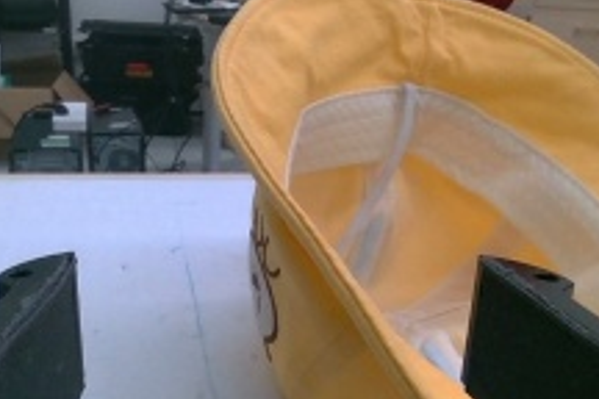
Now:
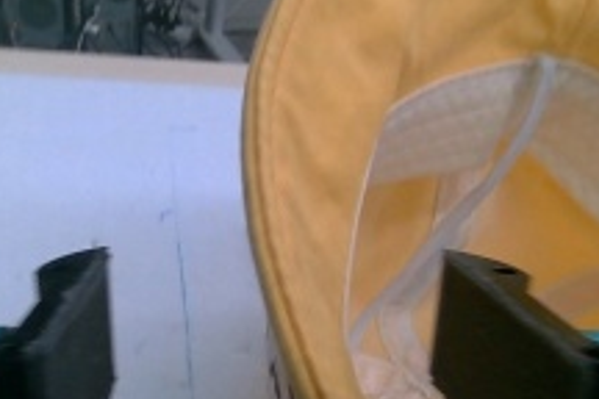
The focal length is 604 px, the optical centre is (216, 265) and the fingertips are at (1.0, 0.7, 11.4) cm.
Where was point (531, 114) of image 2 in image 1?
[407, 122]
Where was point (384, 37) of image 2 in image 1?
[293, 56]
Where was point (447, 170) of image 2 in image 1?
[362, 162]
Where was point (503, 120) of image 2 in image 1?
[391, 126]
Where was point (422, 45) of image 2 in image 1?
[320, 69]
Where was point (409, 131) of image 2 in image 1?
[325, 127]
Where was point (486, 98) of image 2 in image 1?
[375, 109]
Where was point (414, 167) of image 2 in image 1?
[336, 156]
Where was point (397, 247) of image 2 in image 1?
[340, 226]
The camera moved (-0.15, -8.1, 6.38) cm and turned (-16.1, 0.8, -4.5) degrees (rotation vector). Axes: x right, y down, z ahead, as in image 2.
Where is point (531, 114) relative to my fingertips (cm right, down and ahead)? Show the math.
Match in image 1: (407, 122)
Lens distortion: small
Corrected for the turn = (407, 122) rotated by (16.1, -0.8, 4.5) degrees = (438, -56)
Parallax in y = -56 − 114 = -170 px
Pixels from centre = -56 − 265 = -321 px
Depth = (focal length × move down − pixels from centre × move ahead) ÷ parallax = (604 × (-8.1) − (-321) × 6.38) ÷ (-170) = (-4892.4 − (-2047.98)) ÷ (-170) = -2844.42 ÷ (-170) = 16.7 cm
Right of the camera = (x − centre x) × depth ÷ focal length = (531 − 216) × 16.7 ÷ 604 = 8.7 cm
Down from the camera = (y − centre y) × depth ÷ focal length = (114 − 265) × 16.7 ÷ 604 = -4.2 cm
From the fingertips = (right, down, depth) − fingertips = (8.7, -4.2, 16.7) − (1.0, 0.7, 11.4) = (7.7, -4.9, 5.3) cm
Between the fingers? no
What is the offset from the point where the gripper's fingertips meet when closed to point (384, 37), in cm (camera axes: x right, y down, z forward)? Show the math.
Match in image 1: (293, 56)
Lens distortion: small
Corrected for the turn = (293, 56) rotated by (16.1, -0.8, 4.5) degrees = (322, -152)
Parallax in y = -152 − 37 = -189 px
Pixels from centre = -152 − 265 = -417 px
Depth = (focal length × move down − pixels from centre × move ahead) ÷ parallax = (604 × (-8.1) − (-417) × 6.38) ÷ (-189) = (-4892.4 − (-2660.46)) ÷ (-189) = -2231.94 ÷ (-189) = 11.8 cm
Right of the camera = (x − centre x) × depth ÷ focal length = (384 − 216) × 11.8 ÷ 604 = 3.3 cm
Down from the camera = (y − centre y) × depth ÷ focal length = (37 − 265) × 11.8 ÷ 604 = -4.5 cm
From the fingertips = (right, down, depth) − fingertips = (3.3, -4.5, 11.8) − (1.0, 0.7, 11.4) = (2.3, -5.2, 0.4) cm
Between the fingers? no
